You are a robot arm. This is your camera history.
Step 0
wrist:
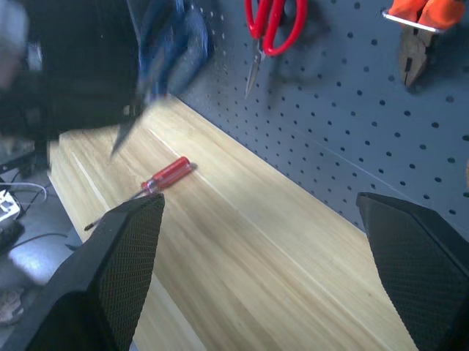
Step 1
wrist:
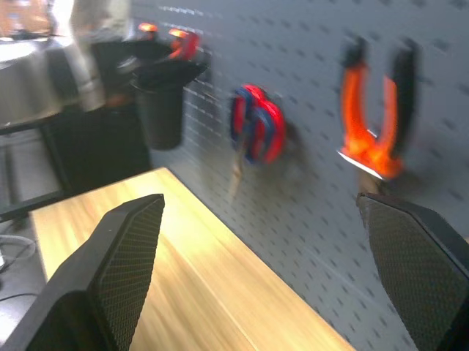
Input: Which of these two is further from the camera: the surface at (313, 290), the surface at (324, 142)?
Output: surface at (313, 290)
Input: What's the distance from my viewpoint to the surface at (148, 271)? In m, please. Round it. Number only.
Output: 0.09
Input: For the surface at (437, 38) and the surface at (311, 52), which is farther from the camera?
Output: surface at (311, 52)
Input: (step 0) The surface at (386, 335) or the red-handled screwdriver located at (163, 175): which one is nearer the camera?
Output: surface at (386, 335)
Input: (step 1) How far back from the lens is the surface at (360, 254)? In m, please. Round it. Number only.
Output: 0.29
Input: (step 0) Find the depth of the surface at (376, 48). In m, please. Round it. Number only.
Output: 0.23
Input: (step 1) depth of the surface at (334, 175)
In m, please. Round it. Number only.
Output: 0.28
